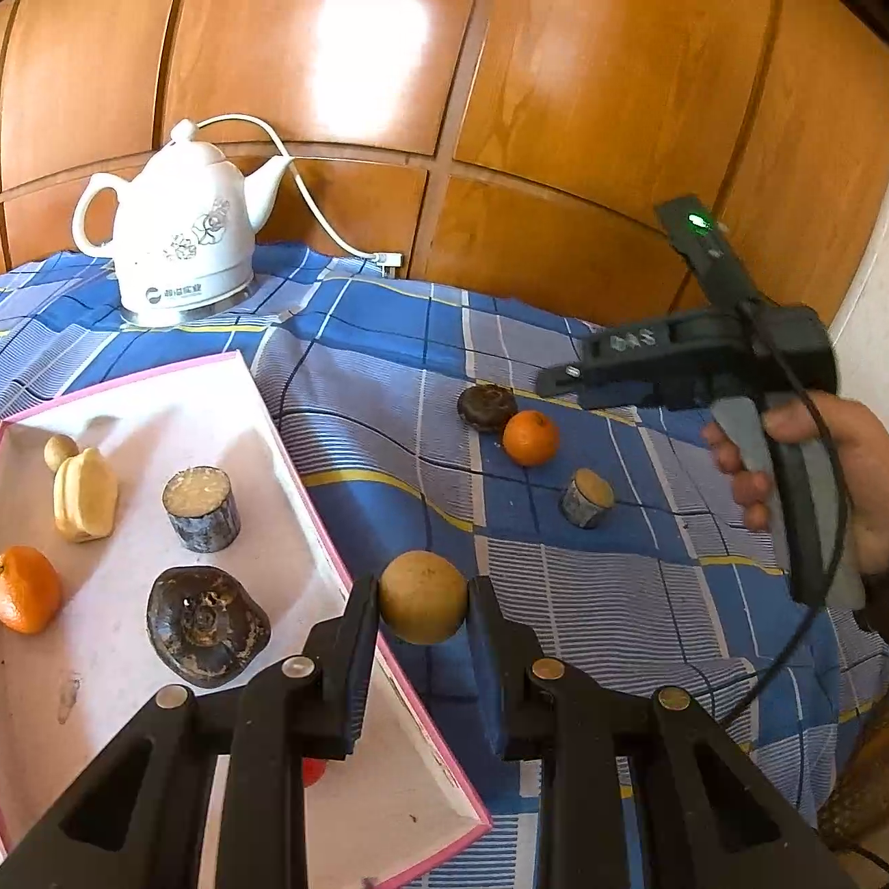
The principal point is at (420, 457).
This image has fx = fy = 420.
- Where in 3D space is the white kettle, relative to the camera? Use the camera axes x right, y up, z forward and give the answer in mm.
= (-197, 222, 270)
